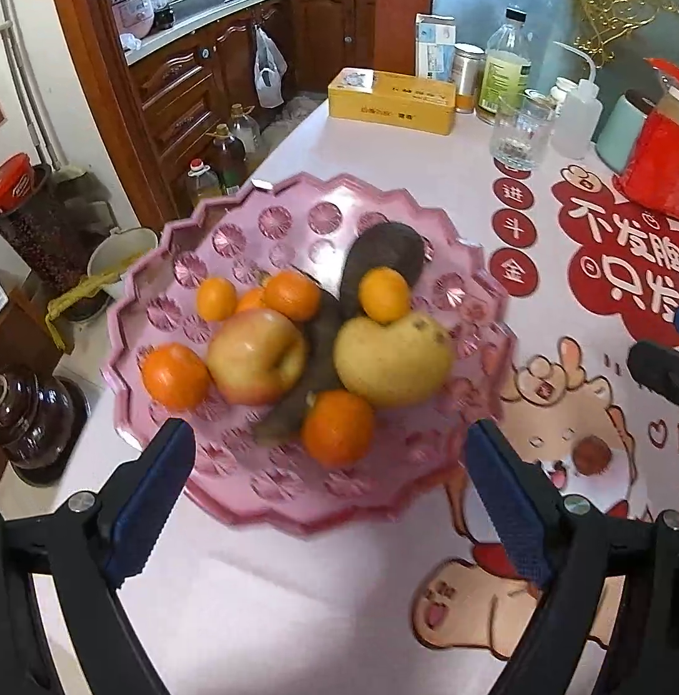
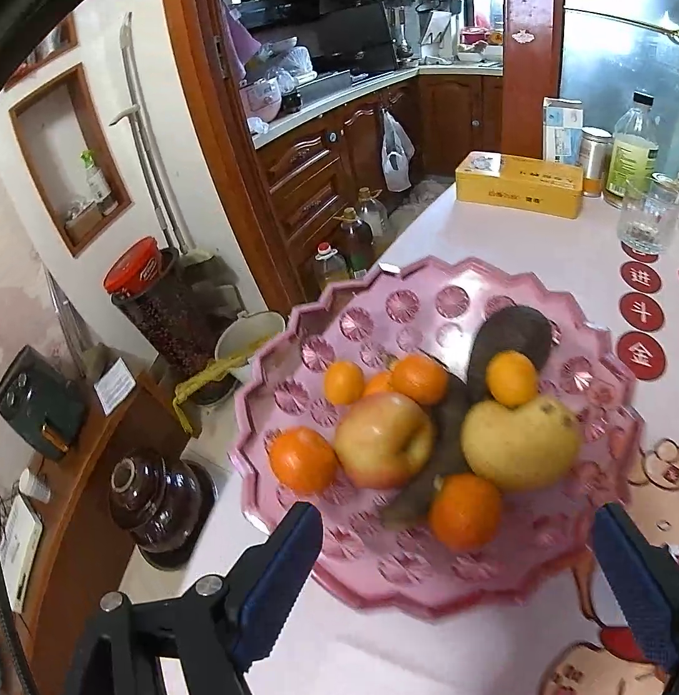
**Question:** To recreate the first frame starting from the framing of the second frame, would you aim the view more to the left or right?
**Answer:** right

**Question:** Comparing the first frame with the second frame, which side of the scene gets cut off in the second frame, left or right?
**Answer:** right

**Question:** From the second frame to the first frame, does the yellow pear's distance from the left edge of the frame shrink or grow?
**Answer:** shrink

